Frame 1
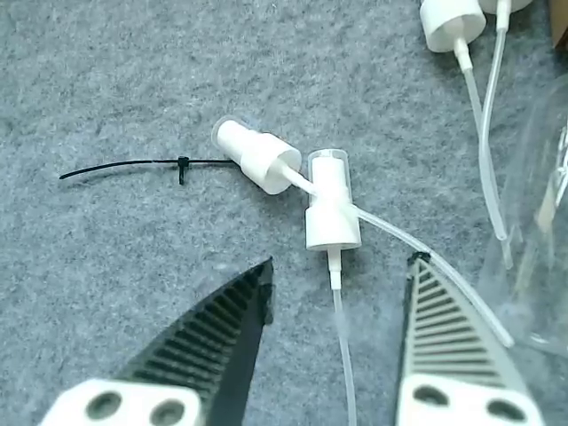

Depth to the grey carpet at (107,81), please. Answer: 23.5 centimeters
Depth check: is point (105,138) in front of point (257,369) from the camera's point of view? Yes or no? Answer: No
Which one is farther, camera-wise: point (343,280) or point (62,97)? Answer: Point (62,97)
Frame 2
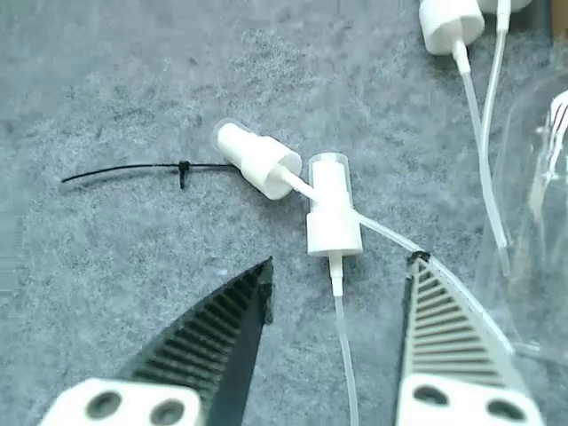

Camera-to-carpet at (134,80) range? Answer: 22.9 centimeters
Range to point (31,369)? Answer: 22.3 centimeters
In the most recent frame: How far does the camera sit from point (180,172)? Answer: 21.0 centimeters
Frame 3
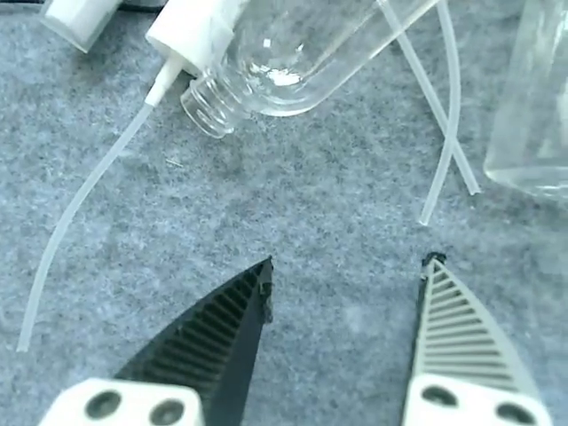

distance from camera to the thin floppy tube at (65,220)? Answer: 14.8 centimeters
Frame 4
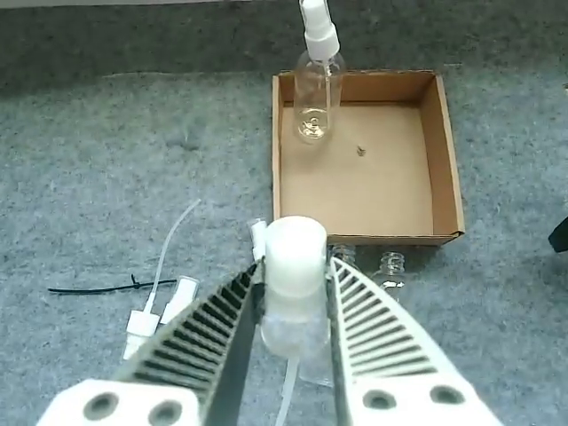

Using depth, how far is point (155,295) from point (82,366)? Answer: 7.9 centimeters
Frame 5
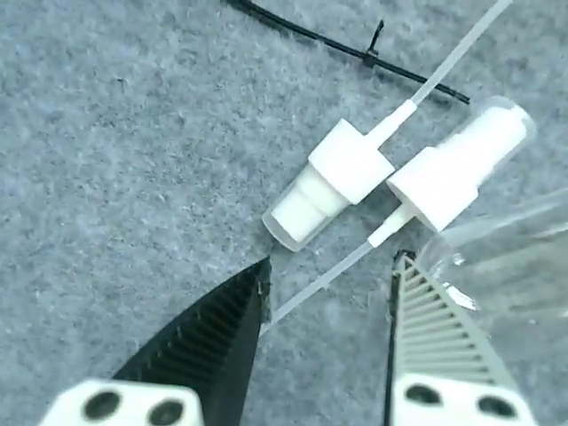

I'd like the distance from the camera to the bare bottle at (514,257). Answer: 14.0 centimeters
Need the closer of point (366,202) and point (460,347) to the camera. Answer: Point (460,347)
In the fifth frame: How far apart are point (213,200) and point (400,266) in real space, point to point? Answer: 6.9 centimeters
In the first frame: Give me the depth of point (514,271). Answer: 15.9 centimeters
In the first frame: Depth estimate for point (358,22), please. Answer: 19.3 centimeters
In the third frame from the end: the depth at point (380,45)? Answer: 13.3 centimeters
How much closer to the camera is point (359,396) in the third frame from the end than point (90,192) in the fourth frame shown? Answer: 24.8 centimeters
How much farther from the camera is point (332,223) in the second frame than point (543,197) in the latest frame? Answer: 2.6 centimeters
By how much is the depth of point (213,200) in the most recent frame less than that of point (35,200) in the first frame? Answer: 9.4 centimeters
